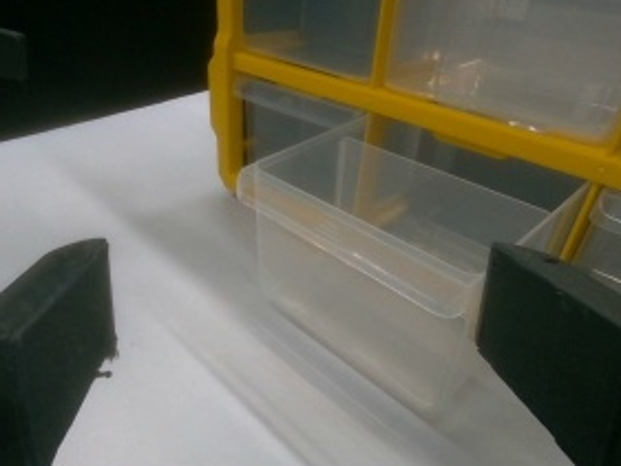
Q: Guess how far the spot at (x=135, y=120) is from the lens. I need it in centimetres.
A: Roughly 54.3 cm.
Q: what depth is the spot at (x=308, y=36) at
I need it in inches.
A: Roughly 11.9 in.
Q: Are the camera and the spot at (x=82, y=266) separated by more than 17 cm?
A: No.
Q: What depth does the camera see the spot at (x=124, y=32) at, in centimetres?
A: Roughly 54.7 cm.
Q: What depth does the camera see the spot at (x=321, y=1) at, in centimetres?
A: Roughly 28.8 cm.
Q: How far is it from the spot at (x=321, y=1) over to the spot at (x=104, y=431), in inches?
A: Roughly 10.4 in.
